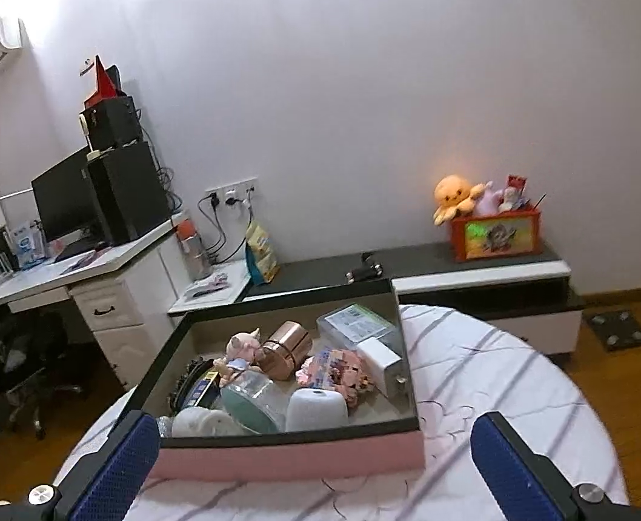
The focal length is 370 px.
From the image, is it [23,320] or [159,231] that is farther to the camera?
[23,320]

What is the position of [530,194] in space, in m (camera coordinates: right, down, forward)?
(0.852, -0.294, 1.342)

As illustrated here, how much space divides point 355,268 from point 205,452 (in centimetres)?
117.1

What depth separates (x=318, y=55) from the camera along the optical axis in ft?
4.228

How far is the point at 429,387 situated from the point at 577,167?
1425mm

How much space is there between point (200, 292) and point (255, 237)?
1.025ft

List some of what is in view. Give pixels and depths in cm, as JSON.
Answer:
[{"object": "copper cup", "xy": [286, 346], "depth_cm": 39.3}]

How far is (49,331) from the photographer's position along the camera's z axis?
1.622 metres

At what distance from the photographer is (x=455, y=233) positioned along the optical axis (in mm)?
1291

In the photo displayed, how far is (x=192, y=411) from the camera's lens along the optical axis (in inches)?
11.86

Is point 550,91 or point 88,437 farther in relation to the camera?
point 550,91

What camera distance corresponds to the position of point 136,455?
0.083 m

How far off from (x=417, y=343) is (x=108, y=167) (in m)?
1.311

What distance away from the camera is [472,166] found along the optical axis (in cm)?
135.5

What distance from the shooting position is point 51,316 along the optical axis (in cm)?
172.3

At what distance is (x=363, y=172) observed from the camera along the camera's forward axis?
1444 mm

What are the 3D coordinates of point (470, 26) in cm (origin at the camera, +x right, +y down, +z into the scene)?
(56.4, -90.9, 114.0)

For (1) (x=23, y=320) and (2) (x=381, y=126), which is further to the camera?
(1) (x=23, y=320)
